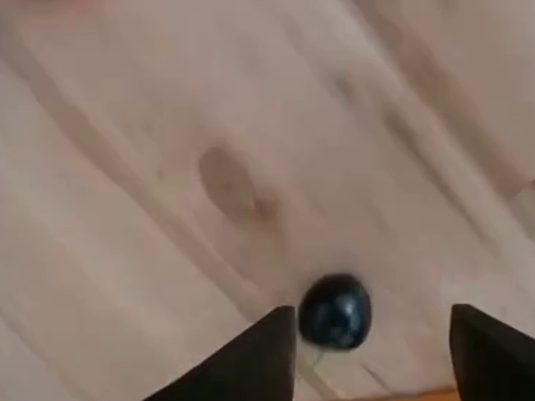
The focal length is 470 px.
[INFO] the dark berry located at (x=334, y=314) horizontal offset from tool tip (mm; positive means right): -11
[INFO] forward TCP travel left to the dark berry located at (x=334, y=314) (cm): 3.5
